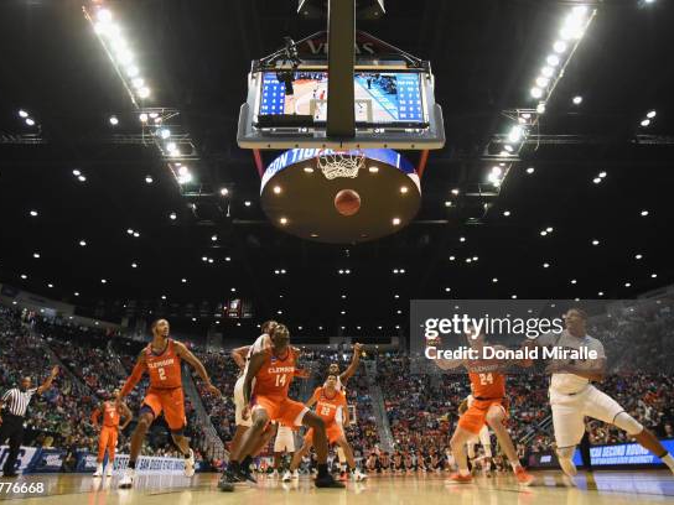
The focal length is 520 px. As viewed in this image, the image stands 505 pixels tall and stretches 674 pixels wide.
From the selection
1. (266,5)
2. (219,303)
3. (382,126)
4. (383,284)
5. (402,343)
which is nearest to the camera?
(382,126)

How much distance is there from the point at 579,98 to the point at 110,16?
934cm

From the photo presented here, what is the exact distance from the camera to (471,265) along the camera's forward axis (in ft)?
71.7

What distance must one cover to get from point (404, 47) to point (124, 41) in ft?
17.0

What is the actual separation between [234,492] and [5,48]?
9735mm

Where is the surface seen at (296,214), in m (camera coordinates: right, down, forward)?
(-1.00, -0.94, 12.85)

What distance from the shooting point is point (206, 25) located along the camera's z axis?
9438 millimetres

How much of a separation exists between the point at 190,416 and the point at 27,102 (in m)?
17.5

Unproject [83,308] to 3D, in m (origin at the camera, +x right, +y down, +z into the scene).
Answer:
(-15.36, 3.42, 31.54)

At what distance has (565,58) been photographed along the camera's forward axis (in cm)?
949

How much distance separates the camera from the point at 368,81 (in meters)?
5.08

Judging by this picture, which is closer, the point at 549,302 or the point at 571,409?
the point at 571,409

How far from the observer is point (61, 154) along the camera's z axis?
1348 centimetres

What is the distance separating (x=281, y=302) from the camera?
29.8 m

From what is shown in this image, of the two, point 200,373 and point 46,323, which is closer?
point 200,373

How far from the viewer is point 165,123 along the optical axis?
11.6 meters

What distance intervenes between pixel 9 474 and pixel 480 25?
35.4 ft

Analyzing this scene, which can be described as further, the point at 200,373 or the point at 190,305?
the point at 190,305

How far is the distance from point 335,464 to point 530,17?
16733 millimetres

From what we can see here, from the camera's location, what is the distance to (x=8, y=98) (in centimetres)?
1145

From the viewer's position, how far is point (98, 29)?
9009 millimetres

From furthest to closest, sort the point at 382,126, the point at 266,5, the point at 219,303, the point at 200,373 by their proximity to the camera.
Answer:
1. the point at 219,303
2. the point at 266,5
3. the point at 200,373
4. the point at 382,126

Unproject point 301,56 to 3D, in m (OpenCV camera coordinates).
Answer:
(-0.37, -2.04, 5.37)
